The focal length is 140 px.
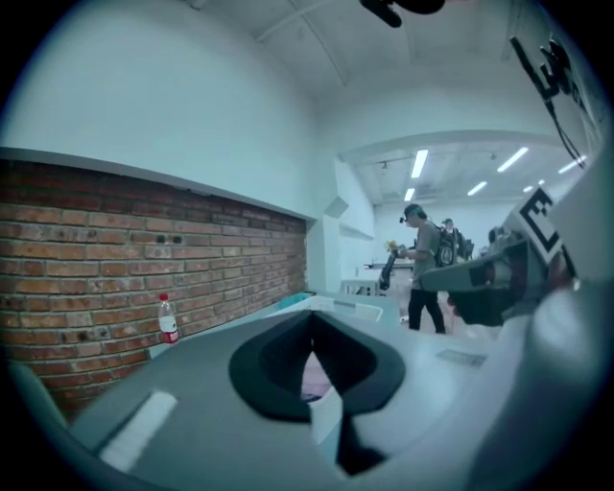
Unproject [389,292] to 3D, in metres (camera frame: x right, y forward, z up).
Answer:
(1.873, 3.042, -1.263)

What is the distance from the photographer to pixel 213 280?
63.1 centimetres

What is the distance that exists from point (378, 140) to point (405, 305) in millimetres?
2730

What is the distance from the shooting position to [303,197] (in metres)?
1.171

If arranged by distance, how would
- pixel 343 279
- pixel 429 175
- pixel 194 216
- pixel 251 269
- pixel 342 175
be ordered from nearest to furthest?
pixel 194 216 → pixel 251 269 → pixel 342 175 → pixel 343 279 → pixel 429 175

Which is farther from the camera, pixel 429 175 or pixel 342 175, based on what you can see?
pixel 429 175

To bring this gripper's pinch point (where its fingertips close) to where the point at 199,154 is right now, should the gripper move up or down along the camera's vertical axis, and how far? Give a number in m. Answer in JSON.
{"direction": "up", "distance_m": 0.407}

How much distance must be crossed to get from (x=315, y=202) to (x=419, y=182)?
472.6 cm

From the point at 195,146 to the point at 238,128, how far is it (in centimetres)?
29.7

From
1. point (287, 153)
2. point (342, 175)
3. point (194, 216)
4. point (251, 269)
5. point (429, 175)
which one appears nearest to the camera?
point (194, 216)

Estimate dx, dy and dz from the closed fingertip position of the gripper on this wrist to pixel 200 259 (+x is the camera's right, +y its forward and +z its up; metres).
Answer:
(-0.519, 0.478, -0.041)

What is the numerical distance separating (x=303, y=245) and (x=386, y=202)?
522.7cm

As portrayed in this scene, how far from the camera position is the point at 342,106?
4.402ft

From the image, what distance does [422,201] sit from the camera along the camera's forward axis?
4701mm

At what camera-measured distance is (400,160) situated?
2878 mm

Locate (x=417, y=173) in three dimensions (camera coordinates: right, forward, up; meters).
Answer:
(2.769, 3.001, 1.698)

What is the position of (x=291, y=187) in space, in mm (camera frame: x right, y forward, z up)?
(-134, 1028, 384)

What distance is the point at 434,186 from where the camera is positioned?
415.5 centimetres

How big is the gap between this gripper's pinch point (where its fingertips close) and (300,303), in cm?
39.1

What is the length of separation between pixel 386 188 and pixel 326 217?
4.373 metres

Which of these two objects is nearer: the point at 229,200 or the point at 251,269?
the point at 229,200

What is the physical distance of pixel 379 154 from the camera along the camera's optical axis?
2.709 meters

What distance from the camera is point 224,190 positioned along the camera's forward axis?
0.590 metres

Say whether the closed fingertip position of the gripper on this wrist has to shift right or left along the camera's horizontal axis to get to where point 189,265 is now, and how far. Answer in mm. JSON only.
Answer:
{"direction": "left", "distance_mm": 546}

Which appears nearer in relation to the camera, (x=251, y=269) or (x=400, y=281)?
(x=251, y=269)

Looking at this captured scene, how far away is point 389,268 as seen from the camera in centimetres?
254.4

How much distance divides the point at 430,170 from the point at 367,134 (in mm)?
3535
